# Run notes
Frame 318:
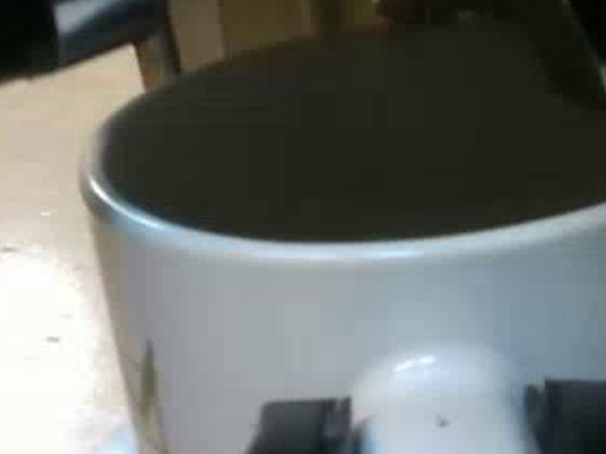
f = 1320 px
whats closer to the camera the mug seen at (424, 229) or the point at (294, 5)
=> mug seen at (424, 229)
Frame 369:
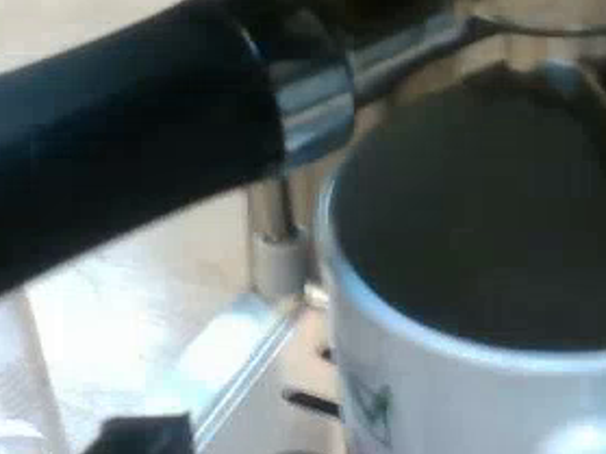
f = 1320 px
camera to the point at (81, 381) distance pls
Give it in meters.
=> 0.407
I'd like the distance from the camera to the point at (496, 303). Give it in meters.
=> 0.191
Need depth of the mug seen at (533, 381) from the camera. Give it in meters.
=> 0.181
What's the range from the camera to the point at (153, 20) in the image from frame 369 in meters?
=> 0.169
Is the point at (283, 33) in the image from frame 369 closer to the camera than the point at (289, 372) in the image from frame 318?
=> No.
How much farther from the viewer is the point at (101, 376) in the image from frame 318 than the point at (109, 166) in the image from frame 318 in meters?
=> 0.230
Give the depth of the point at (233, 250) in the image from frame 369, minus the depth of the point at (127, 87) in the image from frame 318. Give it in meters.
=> -0.100
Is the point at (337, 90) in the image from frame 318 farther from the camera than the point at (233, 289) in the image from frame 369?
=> No.
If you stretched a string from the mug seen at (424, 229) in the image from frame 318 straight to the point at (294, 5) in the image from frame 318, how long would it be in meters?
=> 0.106
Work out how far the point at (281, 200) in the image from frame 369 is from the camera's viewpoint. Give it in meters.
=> 0.291
